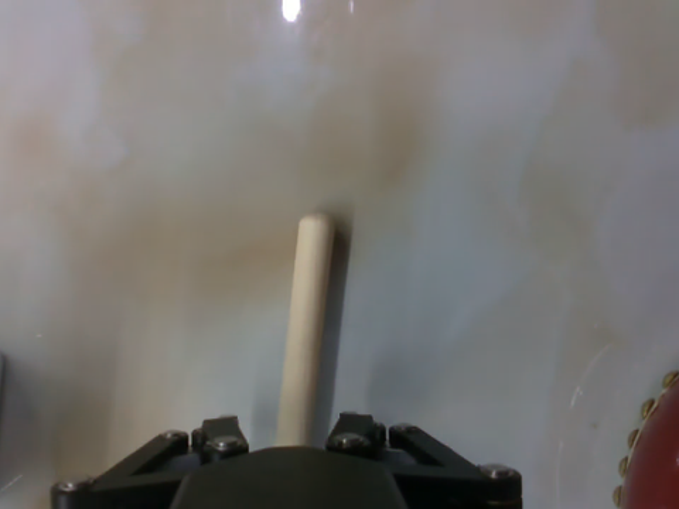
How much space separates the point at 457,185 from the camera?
0.28m

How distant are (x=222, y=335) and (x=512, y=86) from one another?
0.17 m

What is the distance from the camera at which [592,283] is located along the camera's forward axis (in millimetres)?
284

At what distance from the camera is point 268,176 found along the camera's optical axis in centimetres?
27.5

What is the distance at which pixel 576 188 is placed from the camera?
28.3cm

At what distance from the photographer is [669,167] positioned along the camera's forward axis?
0.28m

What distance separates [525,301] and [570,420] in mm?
55

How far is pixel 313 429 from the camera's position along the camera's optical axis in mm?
278

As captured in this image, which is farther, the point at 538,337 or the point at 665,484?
the point at 538,337

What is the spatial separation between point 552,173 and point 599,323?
6.8cm

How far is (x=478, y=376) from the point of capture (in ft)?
0.93

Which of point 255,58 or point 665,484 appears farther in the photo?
point 255,58

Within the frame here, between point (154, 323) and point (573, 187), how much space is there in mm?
190

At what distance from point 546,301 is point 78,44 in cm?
23.0

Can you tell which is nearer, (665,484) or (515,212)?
(665,484)

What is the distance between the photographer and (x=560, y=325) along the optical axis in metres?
0.28

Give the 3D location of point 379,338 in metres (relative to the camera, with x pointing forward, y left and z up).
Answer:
(0.279, -0.017, -0.037)

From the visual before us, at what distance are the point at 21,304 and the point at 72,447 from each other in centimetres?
6.6

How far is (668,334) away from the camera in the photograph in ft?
0.94

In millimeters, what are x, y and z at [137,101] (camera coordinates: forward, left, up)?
(270, 87, 66)

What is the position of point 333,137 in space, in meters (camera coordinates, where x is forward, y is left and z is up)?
(0.276, 0.003, 0.050)
